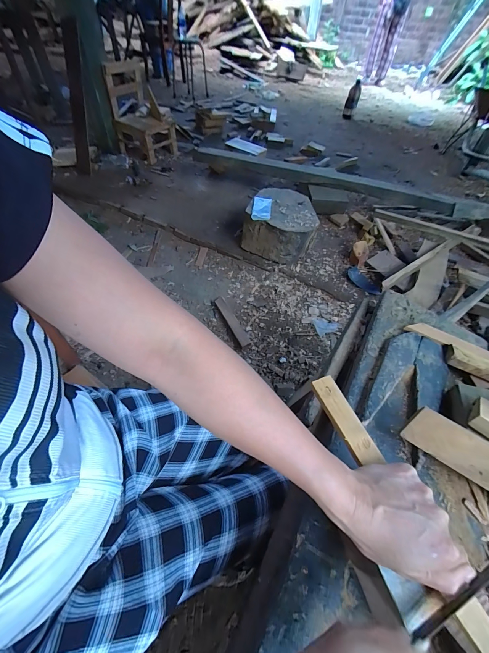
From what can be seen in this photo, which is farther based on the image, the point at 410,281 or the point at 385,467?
the point at 410,281

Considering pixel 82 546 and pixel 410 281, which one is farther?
pixel 410 281

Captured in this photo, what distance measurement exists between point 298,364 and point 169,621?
0.877m

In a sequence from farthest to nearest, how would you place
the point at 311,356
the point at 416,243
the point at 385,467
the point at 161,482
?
the point at 416,243
the point at 311,356
the point at 161,482
the point at 385,467

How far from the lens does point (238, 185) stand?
6.663 feet

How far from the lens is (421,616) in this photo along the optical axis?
24.3 centimetres

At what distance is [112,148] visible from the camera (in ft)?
6.832

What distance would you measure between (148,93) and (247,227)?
1.578m

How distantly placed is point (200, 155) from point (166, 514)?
6.975ft

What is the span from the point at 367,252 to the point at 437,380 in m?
1.207

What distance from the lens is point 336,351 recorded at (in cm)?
52.8

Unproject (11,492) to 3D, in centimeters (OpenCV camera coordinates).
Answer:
(-14.1, 10.1, 17.0)

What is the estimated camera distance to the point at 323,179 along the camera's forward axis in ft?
6.080

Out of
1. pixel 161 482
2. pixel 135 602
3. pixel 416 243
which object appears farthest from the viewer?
pixel 416 243

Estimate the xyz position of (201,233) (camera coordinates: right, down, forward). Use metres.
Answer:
(-0.254, -0.553, 1.674)

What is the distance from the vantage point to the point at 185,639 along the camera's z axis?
0.699 meters

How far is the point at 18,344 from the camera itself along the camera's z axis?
168 mm

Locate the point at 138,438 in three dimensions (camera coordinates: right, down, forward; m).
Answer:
(-0.160, 0.169, 0.422)

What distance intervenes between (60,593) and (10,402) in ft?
0.858

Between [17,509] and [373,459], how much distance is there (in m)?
0.312

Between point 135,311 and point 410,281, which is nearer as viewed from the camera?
point 135,311

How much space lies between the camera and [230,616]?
722mm

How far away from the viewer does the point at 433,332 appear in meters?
0.506
